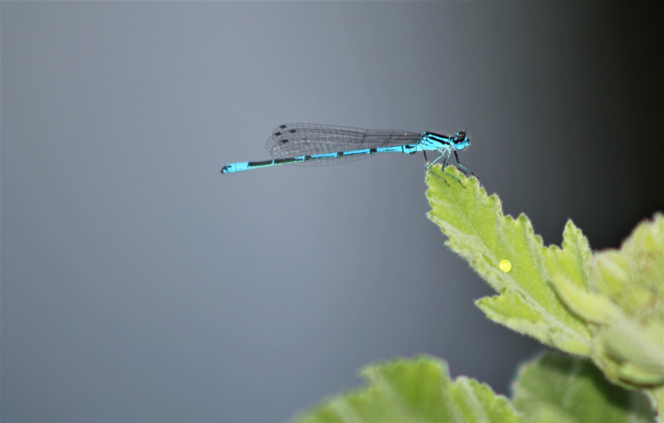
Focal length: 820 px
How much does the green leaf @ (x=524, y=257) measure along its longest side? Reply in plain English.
About 1.2 inches, I think.
